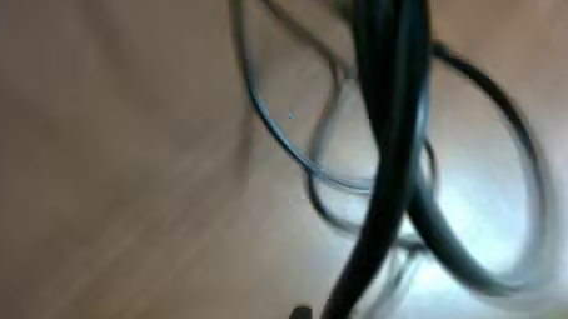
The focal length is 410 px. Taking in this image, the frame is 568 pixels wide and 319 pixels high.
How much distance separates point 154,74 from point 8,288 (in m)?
0.10

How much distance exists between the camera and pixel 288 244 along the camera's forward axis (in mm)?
199

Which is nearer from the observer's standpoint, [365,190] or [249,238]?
[249,238]

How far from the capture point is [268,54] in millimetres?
221

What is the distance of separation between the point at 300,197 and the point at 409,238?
7.4 cm

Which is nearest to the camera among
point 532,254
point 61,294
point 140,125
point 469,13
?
point 61,294

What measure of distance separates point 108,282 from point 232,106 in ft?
0.31

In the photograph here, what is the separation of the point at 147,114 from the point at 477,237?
210mm

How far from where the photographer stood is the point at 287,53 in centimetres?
22.6

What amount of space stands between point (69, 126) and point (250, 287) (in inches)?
3.99

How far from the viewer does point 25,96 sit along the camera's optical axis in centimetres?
17.1

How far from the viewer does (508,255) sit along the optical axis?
0.857 ft

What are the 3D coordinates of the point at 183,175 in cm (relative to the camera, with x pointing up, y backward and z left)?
(-0.8, -18.8, 4.4)

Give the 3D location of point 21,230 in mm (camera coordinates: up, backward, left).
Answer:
(-27, -159, 96)

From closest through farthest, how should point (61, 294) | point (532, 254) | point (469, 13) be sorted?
point (61, 294), point (532, 254), point (469, 13)

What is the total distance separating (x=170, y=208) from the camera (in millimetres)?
182

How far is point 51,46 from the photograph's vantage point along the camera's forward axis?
0.18 meters

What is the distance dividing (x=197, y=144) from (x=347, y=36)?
0.379 ft

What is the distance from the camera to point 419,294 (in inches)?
8.82

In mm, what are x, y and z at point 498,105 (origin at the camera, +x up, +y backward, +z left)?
(41, -294, -162)

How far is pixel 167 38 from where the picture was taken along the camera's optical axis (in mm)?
201

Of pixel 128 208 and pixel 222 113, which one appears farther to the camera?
pixel 222 113
